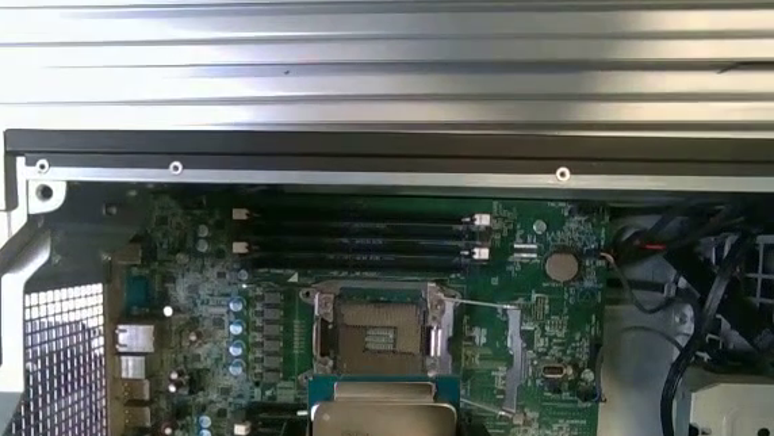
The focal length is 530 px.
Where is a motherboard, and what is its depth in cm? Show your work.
Pixel: (269, 308)
Edge pixels: (116, 374), (598, 395)
Apparent span = sqrt((598 - 116)^2 + (395 - 374)^2) = 482 px
True span: about 30.5 cm
Depth = focal length * true span / apparent span = 530 * 30.5 / 482 = 33.5 cm
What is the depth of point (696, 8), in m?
0.343
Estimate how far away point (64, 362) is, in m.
0.260
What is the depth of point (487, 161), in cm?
18.9
